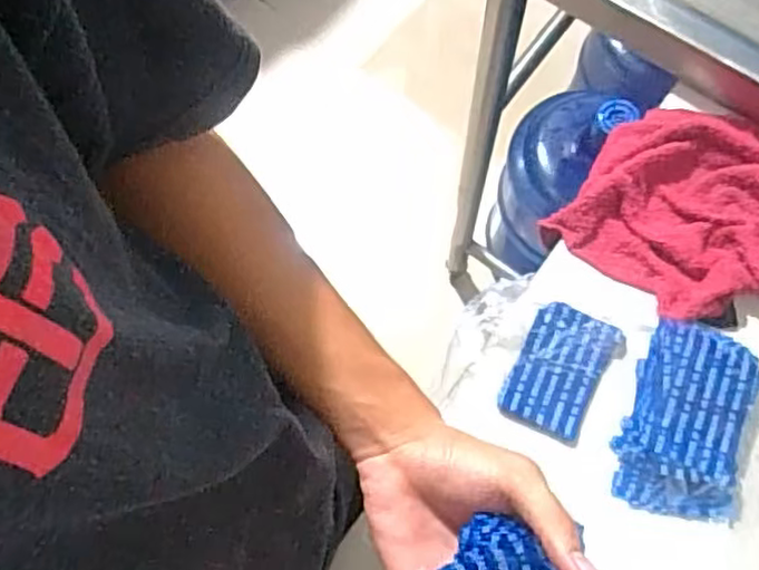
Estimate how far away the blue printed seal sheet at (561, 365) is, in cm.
50.5
